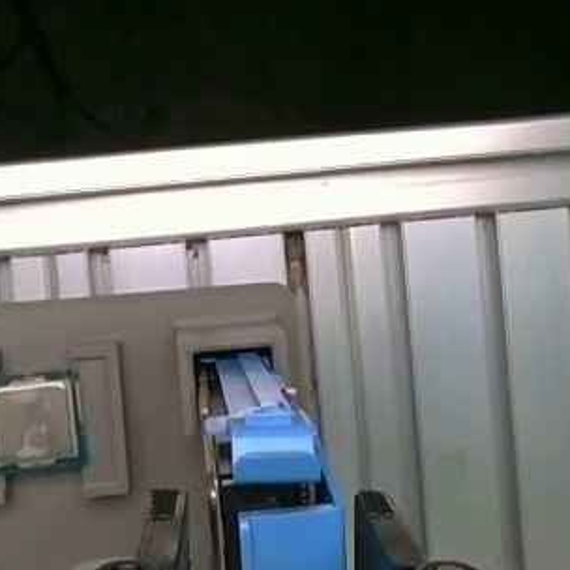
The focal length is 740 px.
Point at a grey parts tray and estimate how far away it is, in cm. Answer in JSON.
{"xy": [122, 340], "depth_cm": 29.0}
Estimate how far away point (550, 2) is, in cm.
113.5
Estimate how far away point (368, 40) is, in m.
1.128
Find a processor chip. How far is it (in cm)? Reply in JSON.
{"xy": [29, 422], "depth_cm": 27.8}
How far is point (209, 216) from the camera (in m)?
0.301
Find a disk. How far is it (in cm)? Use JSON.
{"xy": [278, 565], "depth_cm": 14.3}
